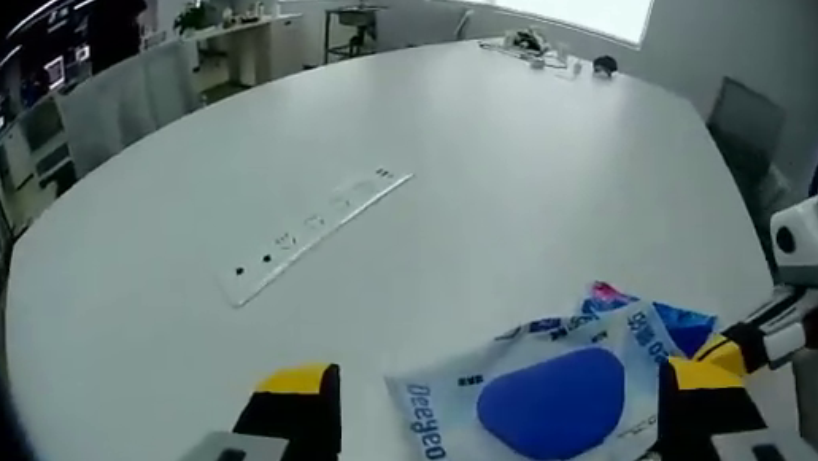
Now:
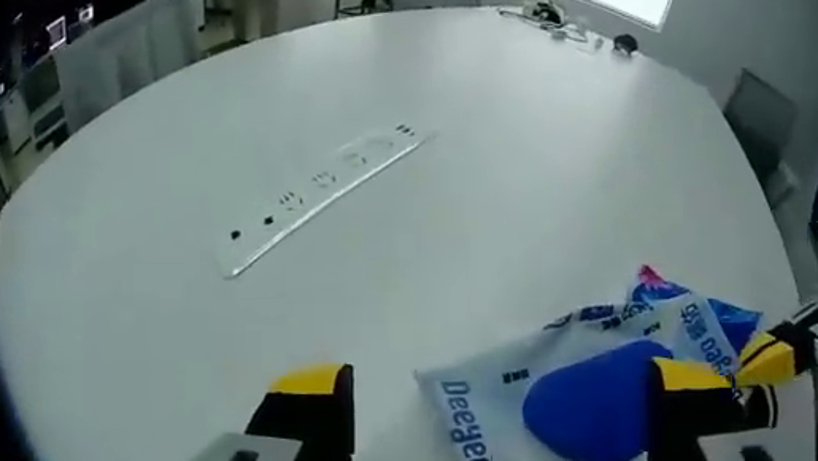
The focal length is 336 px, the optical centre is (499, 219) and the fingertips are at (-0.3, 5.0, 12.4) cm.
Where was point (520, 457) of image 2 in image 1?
[473, 448]
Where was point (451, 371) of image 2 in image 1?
[416, 375]
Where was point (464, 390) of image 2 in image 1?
[425, 392]
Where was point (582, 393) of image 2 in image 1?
[529, 394]
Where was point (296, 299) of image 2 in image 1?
[292, 322]
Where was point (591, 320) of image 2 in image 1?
[540, 331]
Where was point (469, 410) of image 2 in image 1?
[428, 407]
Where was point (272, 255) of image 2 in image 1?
[273, 286]
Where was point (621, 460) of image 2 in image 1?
[569, 454]
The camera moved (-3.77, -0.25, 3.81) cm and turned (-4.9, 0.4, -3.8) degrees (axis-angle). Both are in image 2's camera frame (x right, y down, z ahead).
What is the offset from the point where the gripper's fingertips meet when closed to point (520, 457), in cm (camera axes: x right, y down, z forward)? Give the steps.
Same point in image 1: (473, 448)
Lens distortion: too large to triangulate
Depth ≈ 14.9 cm
Right of the camera ≈ 1.1 cm
Down from the camera ≈ 12.9 cm
From the fingertips = (right, down, depth) - fingertips = (1.1, 12.9, 14.9) - (-0.3, 5.0, 12.4) = (1.4, 7.9, 2.5) cm
Would closing now pinch that exact spot? no
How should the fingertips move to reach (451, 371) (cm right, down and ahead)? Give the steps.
Same point in image 1: (416, 375)
Lens distortion: too large to triangulate
Depth ≈ 17.8 cm
Right of the camera ≈ -2.8 cm
Down from the camera ≈ 8.7 cm
From the fingertips = (right, down, depth) - fingertips = (-2.8, 8.7, 17.8) - (-0.3, 5.0, 12.4) = (-2.5, 3.7, 5.4) cm
Would closing now pinch that exact spot? no
